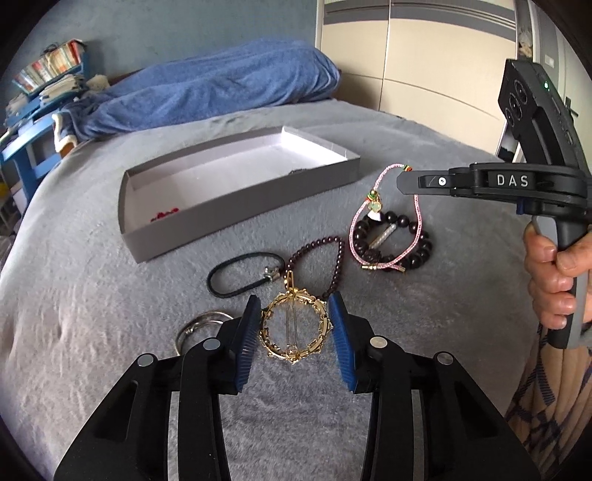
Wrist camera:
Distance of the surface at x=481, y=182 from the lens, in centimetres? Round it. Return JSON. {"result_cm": 10}
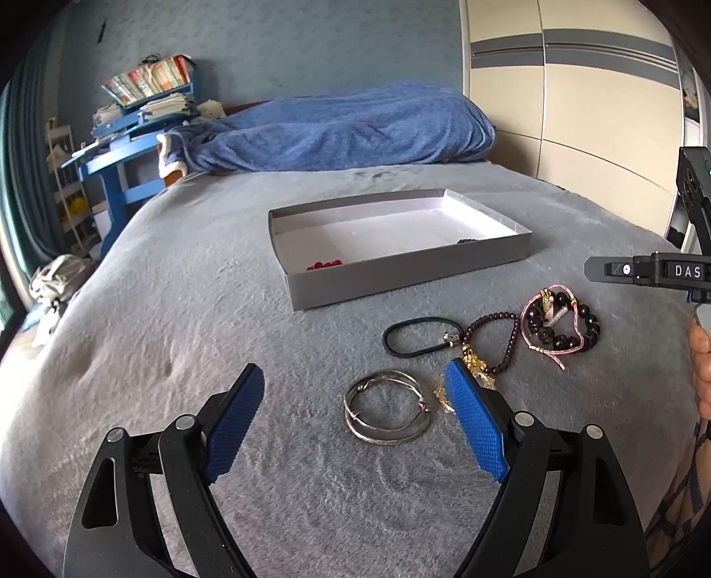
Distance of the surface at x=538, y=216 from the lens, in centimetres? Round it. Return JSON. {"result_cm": 44}
